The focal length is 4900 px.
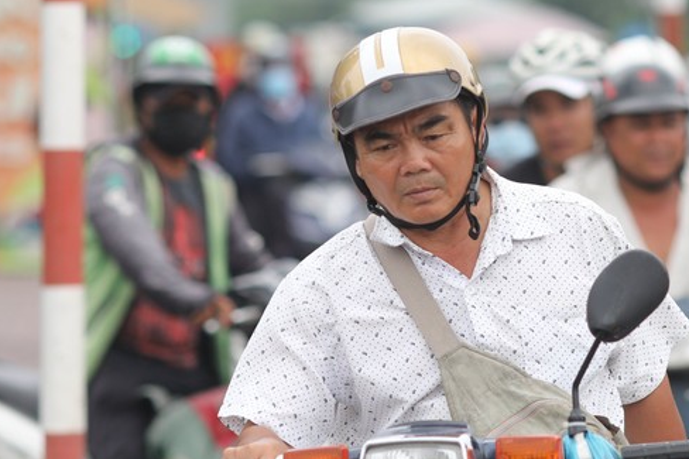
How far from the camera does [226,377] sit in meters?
15.1

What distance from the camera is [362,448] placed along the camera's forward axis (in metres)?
6.79

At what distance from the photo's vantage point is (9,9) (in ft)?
124

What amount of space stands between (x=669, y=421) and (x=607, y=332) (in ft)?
3.46

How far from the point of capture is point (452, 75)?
24.7 feet

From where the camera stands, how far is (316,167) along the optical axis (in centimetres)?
3286

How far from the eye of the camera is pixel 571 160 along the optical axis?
581 inches

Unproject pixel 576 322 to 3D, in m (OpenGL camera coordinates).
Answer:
(0.36, -0.15, -7.68)

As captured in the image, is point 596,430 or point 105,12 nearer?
point 596,430

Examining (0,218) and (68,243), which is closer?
(68,243)

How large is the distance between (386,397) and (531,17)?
220 feet

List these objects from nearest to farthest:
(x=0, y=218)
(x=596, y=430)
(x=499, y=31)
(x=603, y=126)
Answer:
(x=596, y=430)
(x=603, y=126)
(x=0, y=218)
(x=499, y=31)

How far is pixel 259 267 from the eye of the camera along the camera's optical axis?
51.2 ft

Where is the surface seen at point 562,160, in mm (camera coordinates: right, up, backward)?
(665, 211, -14925)

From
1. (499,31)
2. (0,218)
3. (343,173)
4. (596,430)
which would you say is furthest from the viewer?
(499,31)

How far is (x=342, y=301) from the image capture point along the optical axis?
7.66 meters

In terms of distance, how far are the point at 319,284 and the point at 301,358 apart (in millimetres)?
125

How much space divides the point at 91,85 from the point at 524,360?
86.3ft

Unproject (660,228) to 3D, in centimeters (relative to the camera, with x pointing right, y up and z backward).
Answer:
(83, 0, -1294)

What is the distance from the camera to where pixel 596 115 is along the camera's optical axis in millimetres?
13307

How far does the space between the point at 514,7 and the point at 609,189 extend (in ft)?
213

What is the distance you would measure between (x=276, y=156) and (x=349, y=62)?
967 inches

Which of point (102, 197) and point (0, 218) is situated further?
point (0, 218)
